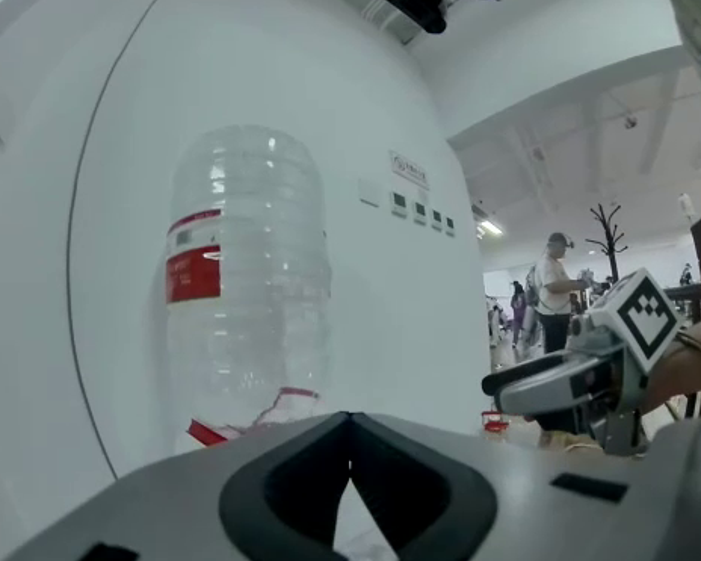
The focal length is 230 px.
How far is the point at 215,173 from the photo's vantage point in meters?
0.247

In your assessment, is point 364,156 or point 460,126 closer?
point 364,156

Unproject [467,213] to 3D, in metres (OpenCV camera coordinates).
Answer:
(0.660, -0.384, 1.206)

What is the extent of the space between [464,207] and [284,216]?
1.213 meters

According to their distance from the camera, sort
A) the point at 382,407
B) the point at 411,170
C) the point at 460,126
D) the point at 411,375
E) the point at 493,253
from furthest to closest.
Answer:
the point at 493,253, the point at 460,126, the point at 411,170, the point at 411,375, the point at 382,407

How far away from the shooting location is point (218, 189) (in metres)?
0.240

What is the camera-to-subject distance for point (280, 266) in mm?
265

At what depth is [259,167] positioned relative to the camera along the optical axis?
0.863 feet

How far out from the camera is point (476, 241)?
123.0cm

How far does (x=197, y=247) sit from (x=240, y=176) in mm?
102

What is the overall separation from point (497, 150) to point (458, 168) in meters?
0.450

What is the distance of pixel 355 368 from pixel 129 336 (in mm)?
524

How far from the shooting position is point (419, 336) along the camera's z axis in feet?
2.540

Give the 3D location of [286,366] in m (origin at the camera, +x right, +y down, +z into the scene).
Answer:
(-0.085, 0.114, 0.282)

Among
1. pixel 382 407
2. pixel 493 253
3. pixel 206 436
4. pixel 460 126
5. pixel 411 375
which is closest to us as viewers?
pixel 206 436

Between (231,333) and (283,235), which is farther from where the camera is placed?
(283,235)

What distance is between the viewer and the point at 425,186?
3.124ft

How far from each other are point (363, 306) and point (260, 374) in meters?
0.410

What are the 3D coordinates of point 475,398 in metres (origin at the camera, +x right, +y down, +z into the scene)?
(0.661, 0.603, 1.018)

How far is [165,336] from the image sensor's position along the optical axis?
333 millimetres

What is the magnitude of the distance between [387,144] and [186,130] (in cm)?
69.8

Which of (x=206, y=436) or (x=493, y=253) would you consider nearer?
(x=206, y=436)

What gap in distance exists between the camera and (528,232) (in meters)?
4.743
